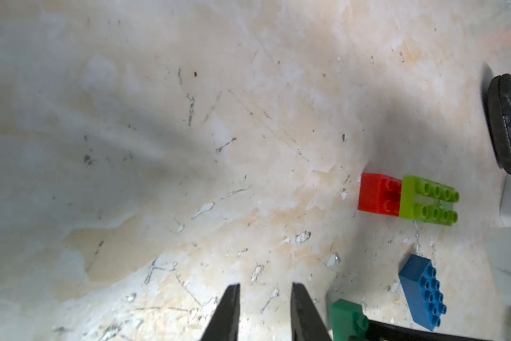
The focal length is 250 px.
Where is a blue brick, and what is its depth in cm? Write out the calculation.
Pixel: (417, 275)
Endpoints: (406, 297), (439, 286)
Size in pixels = sqrt((439 - 406)^2 + (297 - 286)^2) = 35 px
True size ≈ 3.4 cm
Distance = focal length * true size / size in pixels = 250 * 3.4 / 35 = 24.3 cm
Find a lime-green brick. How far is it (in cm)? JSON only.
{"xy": [429, 198], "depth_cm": 19.6}
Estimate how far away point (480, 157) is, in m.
0.385
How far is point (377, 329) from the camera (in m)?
0.182
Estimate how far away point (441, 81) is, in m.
0.318
